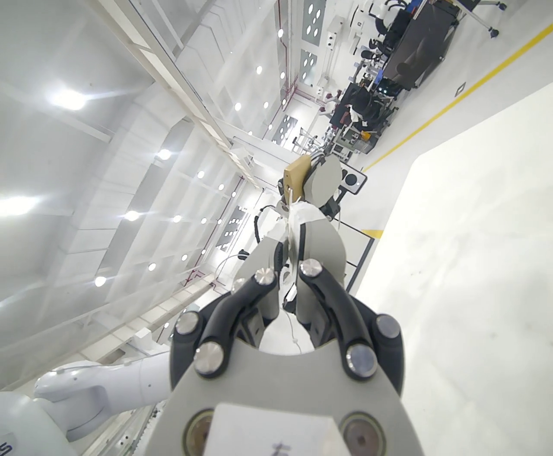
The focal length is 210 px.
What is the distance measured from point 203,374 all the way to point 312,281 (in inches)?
1.89

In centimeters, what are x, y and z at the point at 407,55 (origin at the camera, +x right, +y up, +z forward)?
(209.2, 255.0, 317.3)

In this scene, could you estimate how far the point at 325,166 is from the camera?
0.217 m

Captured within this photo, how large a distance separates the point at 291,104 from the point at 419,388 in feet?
22.051

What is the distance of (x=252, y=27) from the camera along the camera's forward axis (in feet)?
11.833

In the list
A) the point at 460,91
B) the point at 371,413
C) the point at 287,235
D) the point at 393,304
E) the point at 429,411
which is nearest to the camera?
the point at 371,413

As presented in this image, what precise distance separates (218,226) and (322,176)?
6.404 meters

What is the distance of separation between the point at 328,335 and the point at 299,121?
653.8cm

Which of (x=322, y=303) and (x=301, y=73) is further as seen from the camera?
(x=301, y=73)

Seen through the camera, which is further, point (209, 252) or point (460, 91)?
point (209, 252)

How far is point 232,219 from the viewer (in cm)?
635.4

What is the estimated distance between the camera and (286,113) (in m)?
6.043

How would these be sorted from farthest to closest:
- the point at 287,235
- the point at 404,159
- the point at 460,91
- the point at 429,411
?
the point at 404,159, the point at 460,91, the point at 429,411, the point at 287,235

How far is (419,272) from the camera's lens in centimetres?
40.6

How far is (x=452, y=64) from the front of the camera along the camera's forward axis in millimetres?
2546

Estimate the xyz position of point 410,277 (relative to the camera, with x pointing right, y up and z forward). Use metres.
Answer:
(0.280, -0.132, 0.424)

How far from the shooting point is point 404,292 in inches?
16.59

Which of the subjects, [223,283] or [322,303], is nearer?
[322,303]

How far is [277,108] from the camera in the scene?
606.9 centimetres

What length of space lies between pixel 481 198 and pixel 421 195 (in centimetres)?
19.2

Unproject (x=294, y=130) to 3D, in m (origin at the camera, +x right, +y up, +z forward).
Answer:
(0.525, 2.441, 5.987)

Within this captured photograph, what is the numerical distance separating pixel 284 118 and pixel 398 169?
425.7cm

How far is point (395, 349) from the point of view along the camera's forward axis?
0.063 meters
